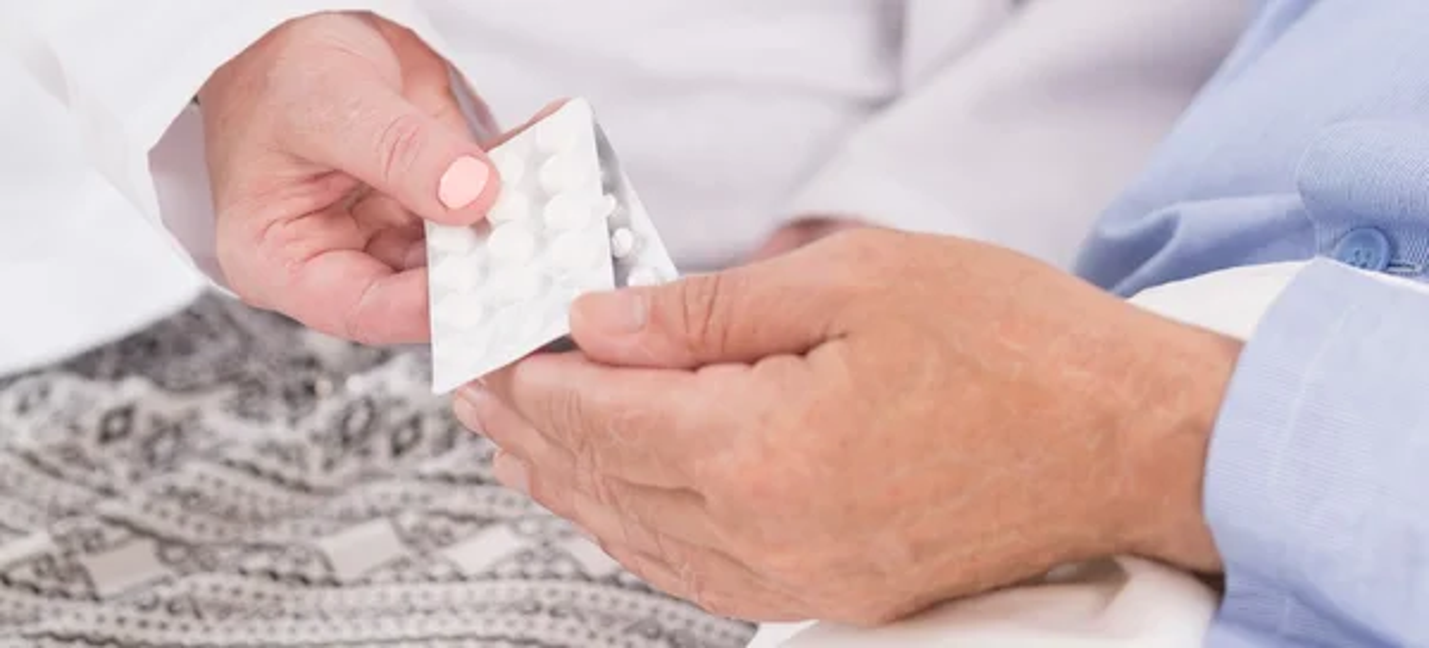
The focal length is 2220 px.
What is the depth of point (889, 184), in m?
0.70
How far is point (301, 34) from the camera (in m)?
0.62
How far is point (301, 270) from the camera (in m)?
0.59
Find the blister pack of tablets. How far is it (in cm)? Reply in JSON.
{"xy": [537, 248], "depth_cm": 52.3}
